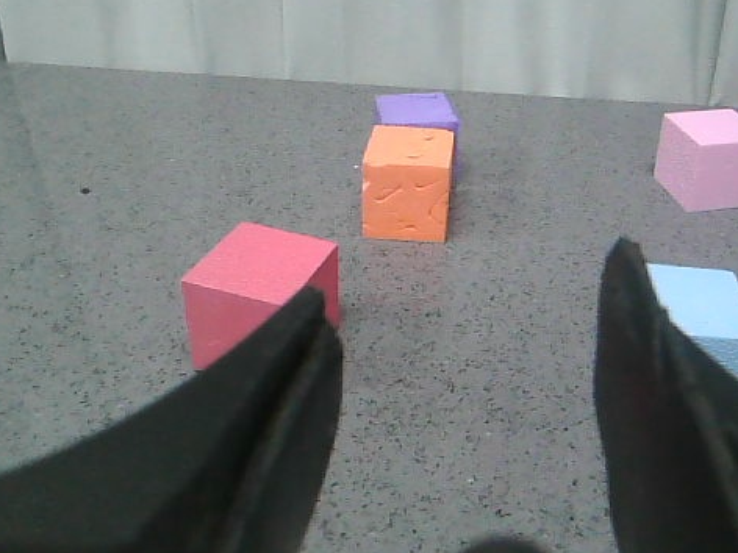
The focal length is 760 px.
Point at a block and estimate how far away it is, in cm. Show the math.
Pixel: (258, 264)
Edges: (186, 307), (337, 258)
Size in the image = √((337 − 186)² + (307 − 258)²) = 159 px
Actual size ≈ 8.2 cm
Depth = focal length × actual size / size in the image = 760 × 8.2 / 159 = 39.2 cm
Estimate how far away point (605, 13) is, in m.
0.762
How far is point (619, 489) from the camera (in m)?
0.108
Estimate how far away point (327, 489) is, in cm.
36.2
